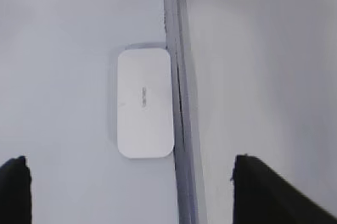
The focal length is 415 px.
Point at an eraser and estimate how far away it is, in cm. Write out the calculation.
Position in the image: (145, 115)
Edge pixels: (145, 48), (145, 158)
Size in the image = 158 - 48 = 110 px
True size ≈ 13.3 cm
Depth = focal length × true size / size in the image = 415 × 13.3 / 110 = 50.2 cm
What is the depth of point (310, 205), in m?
0.090
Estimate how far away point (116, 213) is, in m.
0.451
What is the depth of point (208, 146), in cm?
47.5
